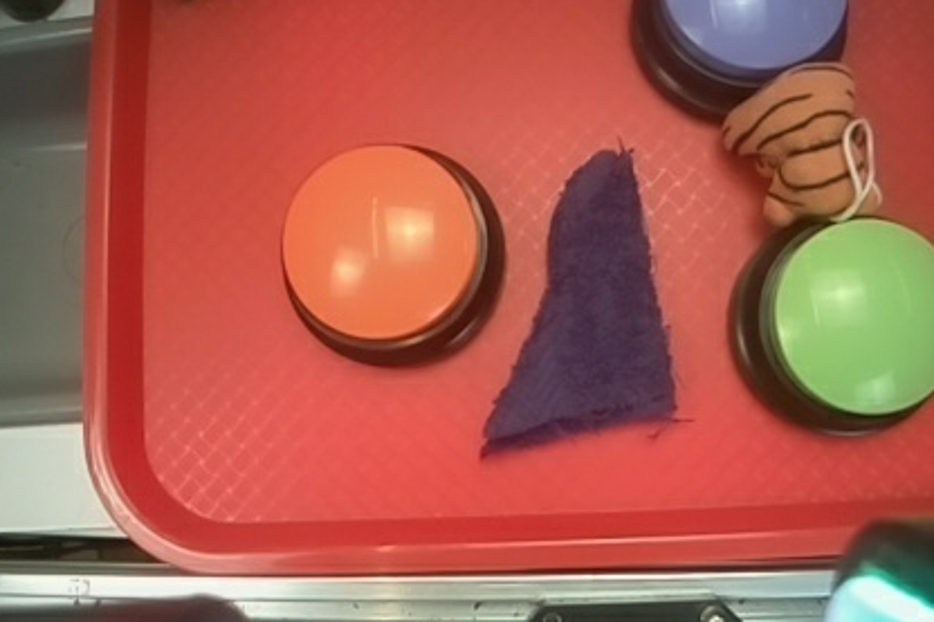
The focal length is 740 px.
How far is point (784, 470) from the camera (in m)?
0.295
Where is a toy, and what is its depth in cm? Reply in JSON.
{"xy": [802, 135], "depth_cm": 26.0}
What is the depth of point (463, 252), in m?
0.271
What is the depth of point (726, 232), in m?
0.301
